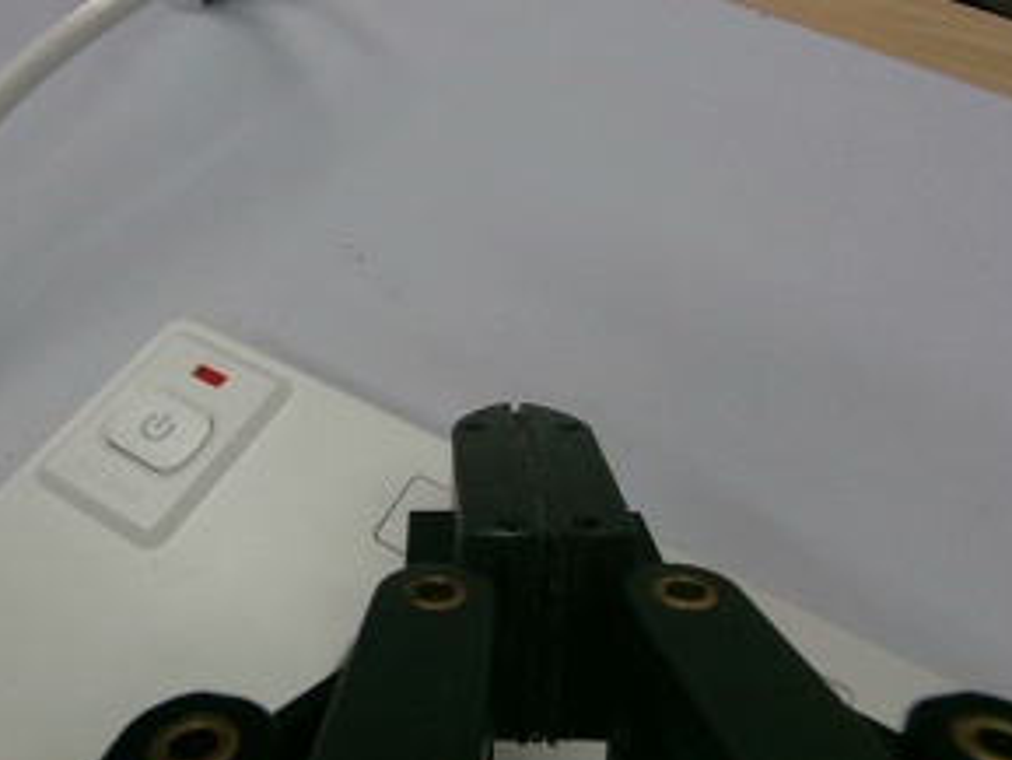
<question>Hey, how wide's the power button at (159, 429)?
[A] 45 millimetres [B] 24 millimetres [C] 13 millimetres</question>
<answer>C</answer>
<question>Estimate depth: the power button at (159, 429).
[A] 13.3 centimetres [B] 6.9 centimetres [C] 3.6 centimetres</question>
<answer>A</answer>
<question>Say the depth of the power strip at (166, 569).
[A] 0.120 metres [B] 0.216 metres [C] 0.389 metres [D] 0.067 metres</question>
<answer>A</answer>
